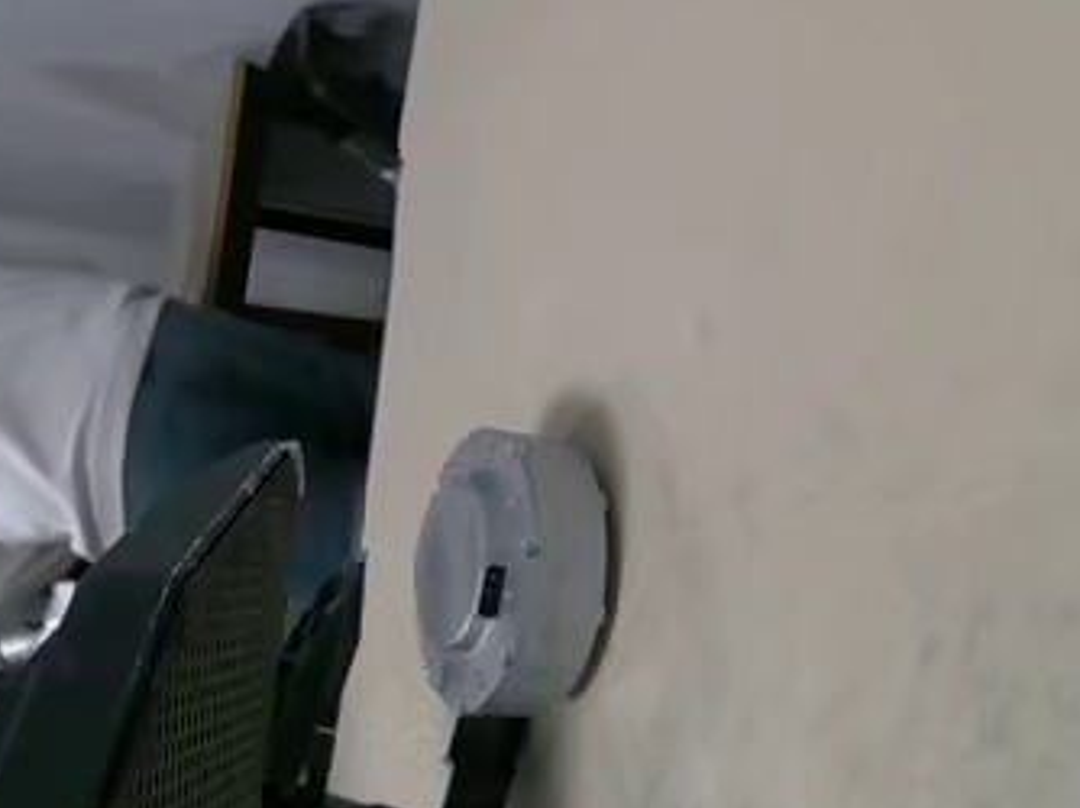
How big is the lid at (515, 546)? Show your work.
Actual size ≈ 8.3 cm
Edge pixels: (515, 434), (515, 715)
Apparent size = 715 - 434 = 281 px
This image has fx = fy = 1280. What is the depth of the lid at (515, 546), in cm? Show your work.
Distance from the camera = focal length * actual size / apparent size = 1280 * 8.3 / 281 = 37.8 cm
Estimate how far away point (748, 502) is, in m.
0.304
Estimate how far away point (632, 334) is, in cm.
37.8
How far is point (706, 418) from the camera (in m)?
0.331
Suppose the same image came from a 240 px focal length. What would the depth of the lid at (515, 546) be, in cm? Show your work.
Distance from the camera = focal length * actual size / apparent size = 240 * 8.3 / 281 = 7.1 cm
